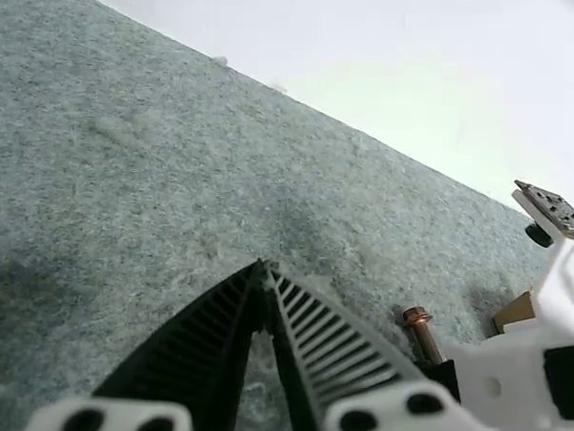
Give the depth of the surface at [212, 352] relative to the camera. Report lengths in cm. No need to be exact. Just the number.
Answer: 9
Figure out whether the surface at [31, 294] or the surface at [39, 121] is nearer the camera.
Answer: surface at [31, 294]
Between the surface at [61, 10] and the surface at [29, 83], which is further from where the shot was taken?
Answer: surface at [61, 10]
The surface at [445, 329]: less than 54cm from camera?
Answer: Yes
